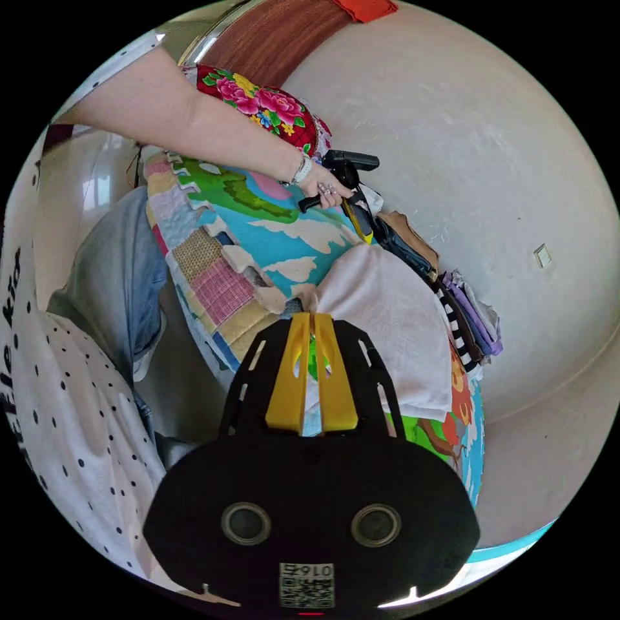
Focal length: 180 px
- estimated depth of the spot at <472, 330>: 0.513 metres
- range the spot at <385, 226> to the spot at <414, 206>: 0.393 metres
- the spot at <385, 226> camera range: 0.590 metres
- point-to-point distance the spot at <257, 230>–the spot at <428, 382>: 0.334 metres
